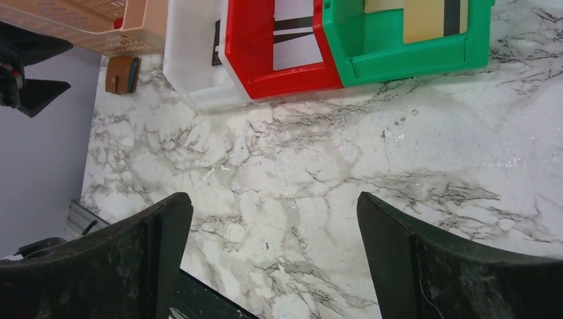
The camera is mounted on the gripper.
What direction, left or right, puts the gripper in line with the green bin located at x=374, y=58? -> right
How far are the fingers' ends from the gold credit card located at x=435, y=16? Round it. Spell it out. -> twenty-four centimetres
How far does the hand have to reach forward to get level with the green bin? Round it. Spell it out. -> fifteen centimetres
